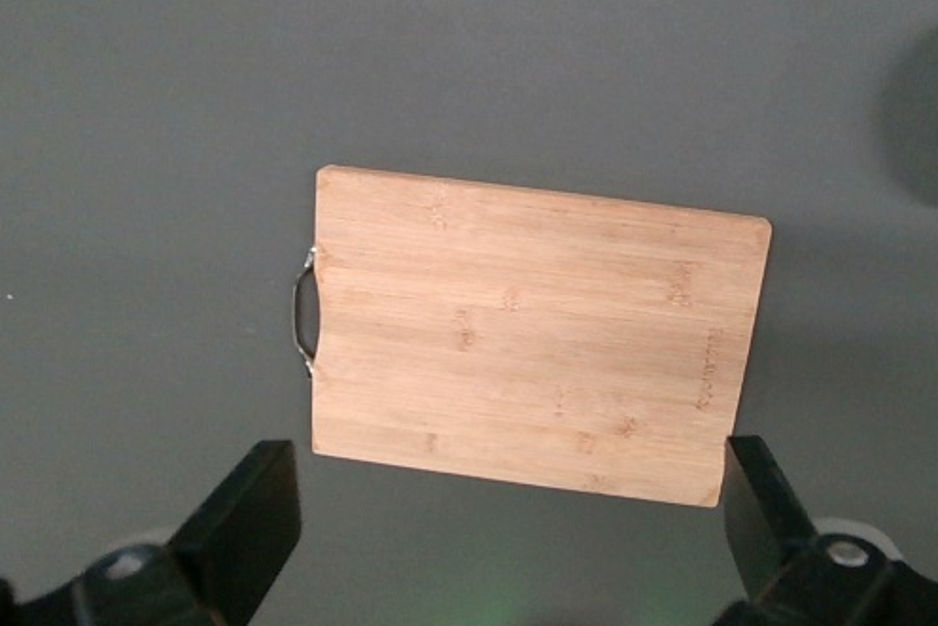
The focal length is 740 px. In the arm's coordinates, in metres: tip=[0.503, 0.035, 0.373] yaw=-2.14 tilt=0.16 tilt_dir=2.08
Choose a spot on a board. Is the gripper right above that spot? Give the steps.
Board: at (519, 333)
Going straight down, the gripper lands at: (584, 175)
Offset right in the image ~ -0.050 m
Offset up in the image ~ -0.119 m
Image right, in the arm's axes = (cos(yaw), sin(yaw)) = (cos(-2.14), sin(-2.14)) = (-0.539, -0.842)
Image up, in the arm's axes = (-sin(yaw), cos(yaw)) = (0.842, -0.539)
Move = offset right * image right + offset up * image up = -0.050 * (-0.539, -0.842) + (-0.119) * (0.842, -0.539) = (-0.073, 0.106) m
New position = tip + move = (0.503, 0.035) + (-0.073, 0.106) = (0.430, 0.141) m
Distance to move = sqrt((-0.073)**2 + 0.106**2) = 0.129 m
Lined up (within 0.02 m)? 0.129 >= 0.02, so no
